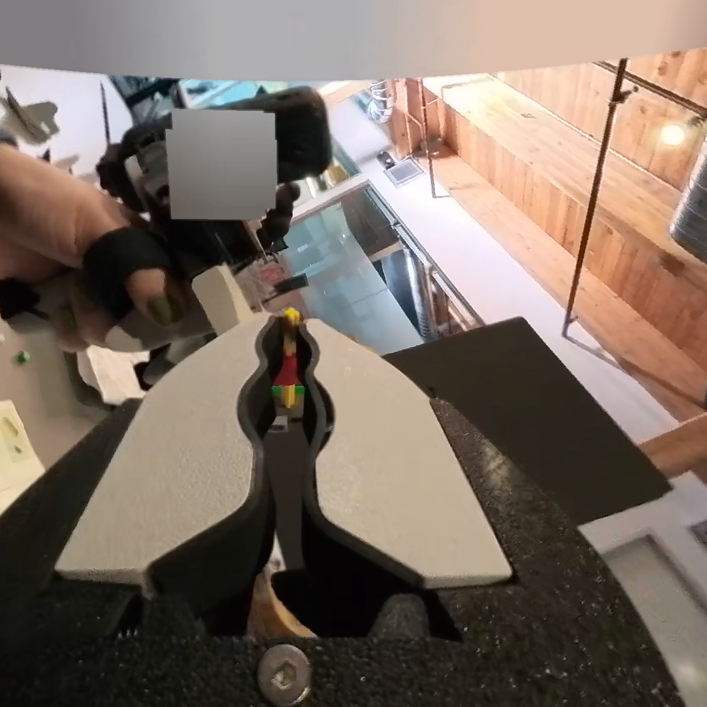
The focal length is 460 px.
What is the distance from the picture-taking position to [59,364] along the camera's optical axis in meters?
0.532

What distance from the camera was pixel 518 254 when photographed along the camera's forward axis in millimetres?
4923

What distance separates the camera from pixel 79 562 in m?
0.059

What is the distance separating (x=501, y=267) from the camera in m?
5.010

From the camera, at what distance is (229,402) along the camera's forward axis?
0.090 m

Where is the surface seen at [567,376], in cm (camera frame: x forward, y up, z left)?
(66.7, -3.2, -27.9)

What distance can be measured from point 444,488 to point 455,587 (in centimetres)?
1.7

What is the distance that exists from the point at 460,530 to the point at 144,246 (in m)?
0.156

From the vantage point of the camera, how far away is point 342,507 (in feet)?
0.239

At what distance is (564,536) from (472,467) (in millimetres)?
16

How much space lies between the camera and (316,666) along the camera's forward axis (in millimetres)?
50

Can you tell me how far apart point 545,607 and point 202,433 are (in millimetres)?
59

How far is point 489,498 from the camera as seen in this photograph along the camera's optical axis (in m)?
0.078

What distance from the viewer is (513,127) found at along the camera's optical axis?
13.508 feet

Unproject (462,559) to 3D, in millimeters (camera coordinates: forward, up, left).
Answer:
(68, -29, -15)

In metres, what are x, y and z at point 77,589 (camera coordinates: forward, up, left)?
(0.056, -0.032, 0.037)
